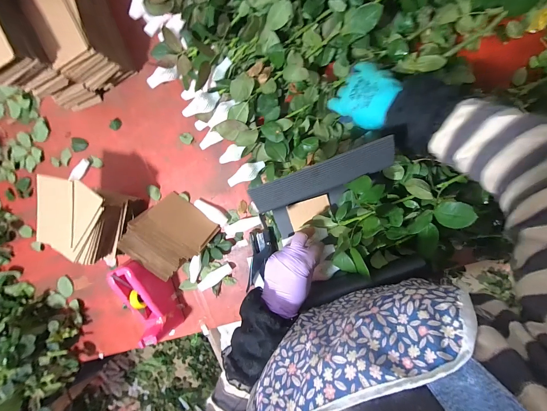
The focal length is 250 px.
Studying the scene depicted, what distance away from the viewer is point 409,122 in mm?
351

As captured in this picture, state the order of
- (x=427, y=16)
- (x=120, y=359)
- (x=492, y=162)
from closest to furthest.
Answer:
1. (x=492, y=162)
2. (x=427, y=16)
3. (x=120, y=359)

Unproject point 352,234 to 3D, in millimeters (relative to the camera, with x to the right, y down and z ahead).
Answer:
(136, 51, 427)

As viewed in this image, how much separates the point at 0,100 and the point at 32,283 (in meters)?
0.474

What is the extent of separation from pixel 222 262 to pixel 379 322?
418 millimetres

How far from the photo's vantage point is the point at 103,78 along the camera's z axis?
523 millimetres

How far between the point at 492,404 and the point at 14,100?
3.286 feet

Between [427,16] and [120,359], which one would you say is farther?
[120,359]

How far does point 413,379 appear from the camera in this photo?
7.87 inches

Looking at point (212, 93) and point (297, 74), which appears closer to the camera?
point (297, 74)

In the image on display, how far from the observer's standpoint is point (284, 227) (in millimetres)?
475

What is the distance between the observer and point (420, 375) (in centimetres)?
19.9

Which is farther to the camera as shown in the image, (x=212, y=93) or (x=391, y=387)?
(x=212, y=93)

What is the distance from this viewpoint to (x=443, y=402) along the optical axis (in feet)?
0.591

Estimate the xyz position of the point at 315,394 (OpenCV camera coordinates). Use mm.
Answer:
(39, 177, 232)

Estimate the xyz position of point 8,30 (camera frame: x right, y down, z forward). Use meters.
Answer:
(-0.436, -0.287, 0.407)

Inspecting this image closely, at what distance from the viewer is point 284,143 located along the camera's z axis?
1.607ft

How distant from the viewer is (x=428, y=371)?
199 millimetres

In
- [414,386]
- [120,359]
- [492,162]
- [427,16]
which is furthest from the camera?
[120,359]

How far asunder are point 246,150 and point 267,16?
0.777 ft

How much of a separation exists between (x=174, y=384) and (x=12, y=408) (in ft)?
3.515

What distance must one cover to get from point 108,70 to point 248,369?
24.21 inches

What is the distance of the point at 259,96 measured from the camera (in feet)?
1.654
